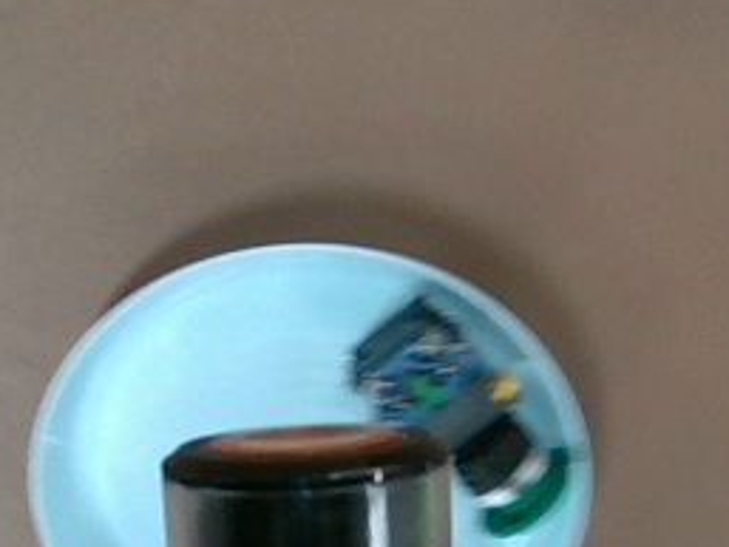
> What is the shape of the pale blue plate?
Round
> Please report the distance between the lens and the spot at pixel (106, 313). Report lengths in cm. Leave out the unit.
36.6
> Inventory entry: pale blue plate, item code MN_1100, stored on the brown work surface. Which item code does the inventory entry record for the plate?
MN_1100
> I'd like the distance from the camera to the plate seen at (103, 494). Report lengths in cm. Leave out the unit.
38.6
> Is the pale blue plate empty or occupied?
Occupied
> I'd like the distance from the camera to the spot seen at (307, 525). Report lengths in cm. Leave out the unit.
11.6
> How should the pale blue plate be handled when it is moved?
Grasp it firmly by the rim and keep it level throughout the movement.
